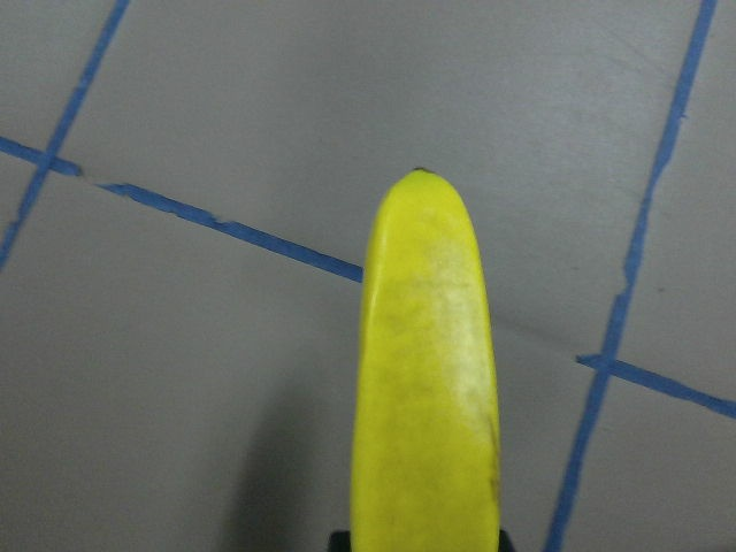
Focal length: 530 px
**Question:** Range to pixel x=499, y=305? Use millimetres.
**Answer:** 341 millimetres

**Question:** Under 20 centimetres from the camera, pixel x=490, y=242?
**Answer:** No

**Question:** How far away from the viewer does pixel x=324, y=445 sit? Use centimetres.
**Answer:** 32.9 centimetres

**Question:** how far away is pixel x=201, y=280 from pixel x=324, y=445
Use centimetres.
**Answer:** 13.4 centimetres

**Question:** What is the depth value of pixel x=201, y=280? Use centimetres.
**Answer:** 35.2 centimetres

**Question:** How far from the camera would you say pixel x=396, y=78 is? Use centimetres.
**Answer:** 37.2 centimetres

